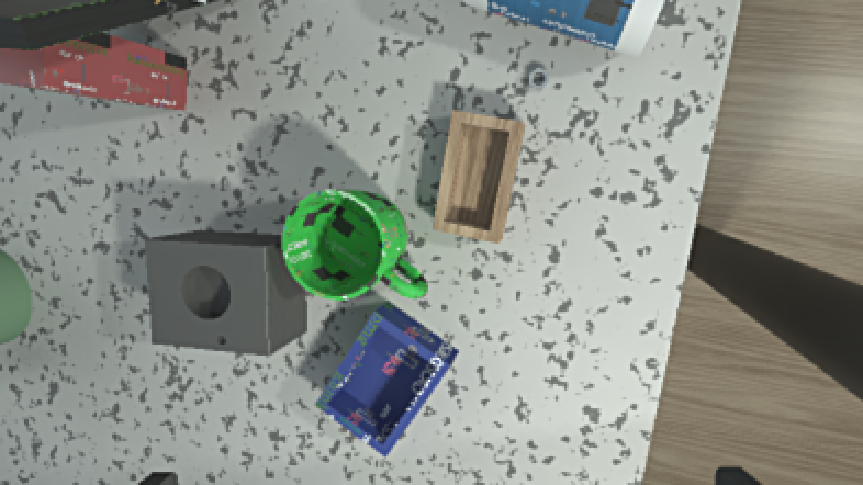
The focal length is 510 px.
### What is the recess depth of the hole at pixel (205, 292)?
0.014 m.

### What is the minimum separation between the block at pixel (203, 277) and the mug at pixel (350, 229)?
0.016 m.

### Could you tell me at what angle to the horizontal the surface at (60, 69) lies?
90°.

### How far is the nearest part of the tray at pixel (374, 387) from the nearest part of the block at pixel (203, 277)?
0.042 m.

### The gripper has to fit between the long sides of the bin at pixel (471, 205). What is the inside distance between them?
0.033 m.

